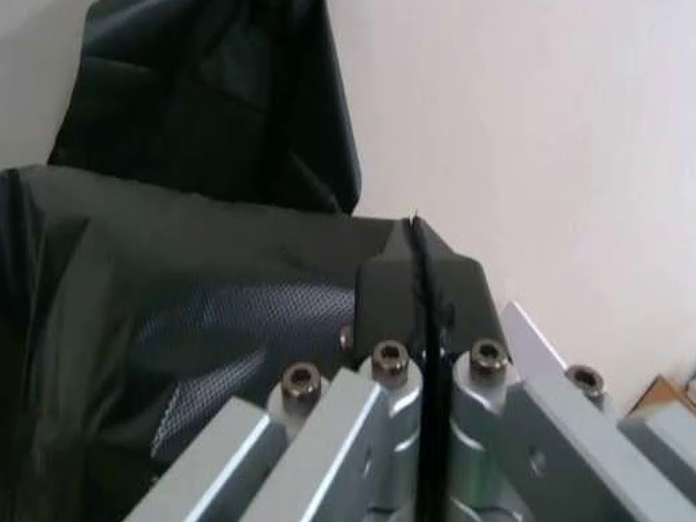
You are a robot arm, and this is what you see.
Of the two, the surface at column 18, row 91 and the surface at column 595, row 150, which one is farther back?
the surface at column 595, row 150

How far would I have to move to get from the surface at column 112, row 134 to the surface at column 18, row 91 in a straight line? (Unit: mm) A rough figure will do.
89 millimeters

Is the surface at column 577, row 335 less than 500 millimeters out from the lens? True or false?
false

